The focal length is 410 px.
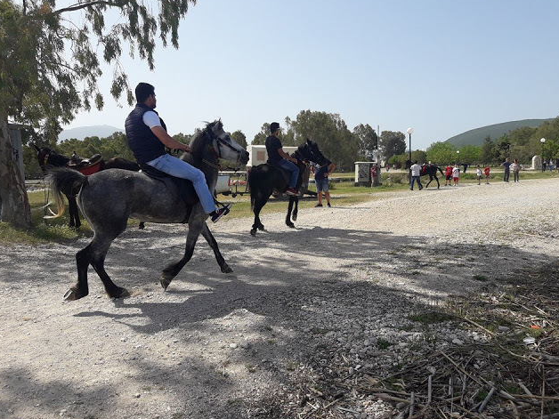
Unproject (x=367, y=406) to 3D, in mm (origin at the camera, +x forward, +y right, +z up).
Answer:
(3059, 646, -1455)

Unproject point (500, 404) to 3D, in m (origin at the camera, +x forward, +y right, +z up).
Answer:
(2.93, 1.56, -1.38)

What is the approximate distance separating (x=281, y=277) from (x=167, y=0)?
1117 cm

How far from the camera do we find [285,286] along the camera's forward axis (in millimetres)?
6168

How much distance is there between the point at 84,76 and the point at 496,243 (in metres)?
12.6

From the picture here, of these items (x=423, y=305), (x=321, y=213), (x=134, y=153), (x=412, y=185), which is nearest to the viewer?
(x=423, y=305)

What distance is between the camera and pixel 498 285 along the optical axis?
570 cm

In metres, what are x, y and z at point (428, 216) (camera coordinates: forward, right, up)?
(13.18, 4.74, -0.23)

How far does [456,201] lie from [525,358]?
14.9m

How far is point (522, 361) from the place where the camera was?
3412 mm

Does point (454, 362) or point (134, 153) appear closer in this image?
point (454, 362)

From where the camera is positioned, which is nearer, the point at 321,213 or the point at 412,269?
the point at 412,269

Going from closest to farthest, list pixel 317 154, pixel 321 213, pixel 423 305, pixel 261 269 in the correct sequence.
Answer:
pixel 423 305, pixel 261 269, pixel 317 154, pixel 321 213

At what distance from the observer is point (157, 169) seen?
5.96m

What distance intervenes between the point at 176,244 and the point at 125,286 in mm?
3620

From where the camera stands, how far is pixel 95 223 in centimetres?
550

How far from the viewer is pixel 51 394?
131 inches

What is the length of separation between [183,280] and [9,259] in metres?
4.34

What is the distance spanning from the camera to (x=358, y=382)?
335 cm

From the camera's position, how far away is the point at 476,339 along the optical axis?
393 centimetres

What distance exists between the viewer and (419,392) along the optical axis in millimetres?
3131

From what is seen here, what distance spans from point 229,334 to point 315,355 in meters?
1.02

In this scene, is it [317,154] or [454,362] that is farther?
[317,154]
